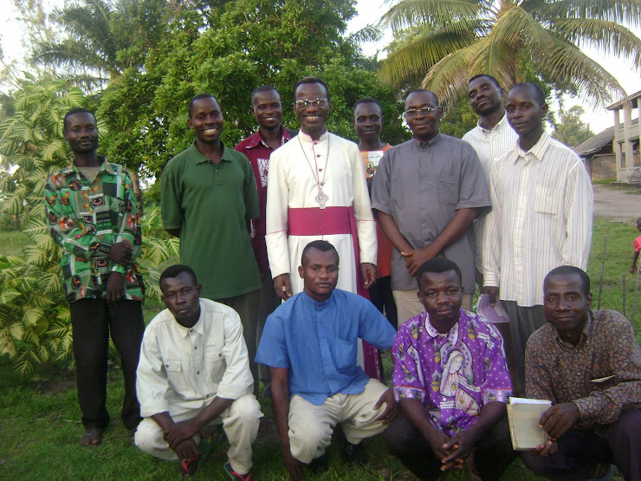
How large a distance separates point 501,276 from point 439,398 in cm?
100

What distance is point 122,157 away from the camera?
39.8ft

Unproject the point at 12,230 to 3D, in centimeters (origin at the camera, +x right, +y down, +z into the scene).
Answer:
(-1036, -32, 1912)

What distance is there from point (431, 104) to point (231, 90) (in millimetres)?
6249

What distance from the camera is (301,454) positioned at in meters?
3.12

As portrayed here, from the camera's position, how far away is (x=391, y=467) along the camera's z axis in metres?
3.38

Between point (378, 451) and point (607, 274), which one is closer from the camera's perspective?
point (378, 451)

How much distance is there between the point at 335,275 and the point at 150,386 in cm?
126

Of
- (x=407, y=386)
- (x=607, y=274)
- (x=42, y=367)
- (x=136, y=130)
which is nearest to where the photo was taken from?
(x=407, y=386)

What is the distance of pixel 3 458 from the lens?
12.4 feet

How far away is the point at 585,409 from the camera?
264cm

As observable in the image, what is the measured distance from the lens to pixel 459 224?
357cm

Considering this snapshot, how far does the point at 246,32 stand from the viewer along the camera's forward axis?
10.4 metres

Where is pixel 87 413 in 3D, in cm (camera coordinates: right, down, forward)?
(-163, 121, 397)

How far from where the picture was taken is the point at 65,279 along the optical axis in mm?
3867

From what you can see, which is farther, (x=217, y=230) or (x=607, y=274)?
(x=607, y=274)

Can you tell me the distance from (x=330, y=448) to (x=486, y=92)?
8.73 feet

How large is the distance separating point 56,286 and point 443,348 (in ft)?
11.3

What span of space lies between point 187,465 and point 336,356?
1.06 meters

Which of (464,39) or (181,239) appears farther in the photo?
(464,39)

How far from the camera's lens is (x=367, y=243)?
12.5 feet

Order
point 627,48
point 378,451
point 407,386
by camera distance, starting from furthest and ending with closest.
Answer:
point 627,48
point 378,451
point 407,386

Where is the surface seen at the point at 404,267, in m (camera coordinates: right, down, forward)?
(0.55, 0.18, 3.72)
